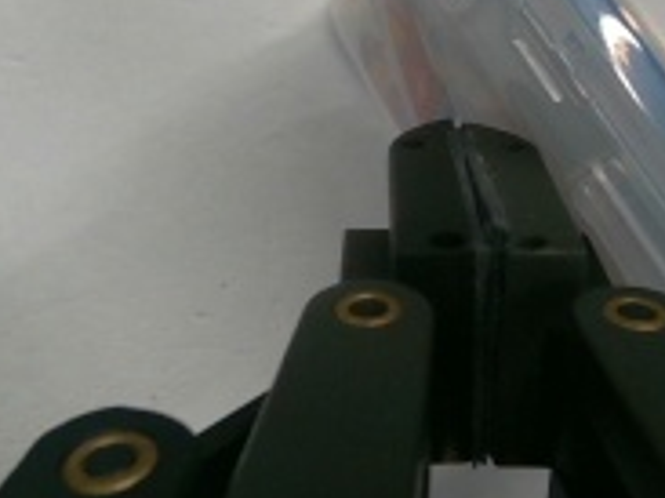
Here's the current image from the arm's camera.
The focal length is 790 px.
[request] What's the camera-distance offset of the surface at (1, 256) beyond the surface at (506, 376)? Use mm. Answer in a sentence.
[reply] The difference in camera distance, the surface at (1, 256) minus the surface at (506, 376), is 45 mm.
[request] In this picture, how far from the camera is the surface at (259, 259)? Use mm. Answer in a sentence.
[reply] Along the camera's viewing axis, the surface at (259, 259) is 135 mm out.
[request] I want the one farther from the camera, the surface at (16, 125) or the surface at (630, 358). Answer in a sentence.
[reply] Checking the surface at (16, 125) against the surface at (630, 358), the farther from the camera turns out to be the surface at (16, 125).
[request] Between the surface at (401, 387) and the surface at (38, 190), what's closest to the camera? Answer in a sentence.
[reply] In this photo, of the surface at (401, 387) and the surface at (38, 190), the one closer to the camera is the surface at (401, 387).
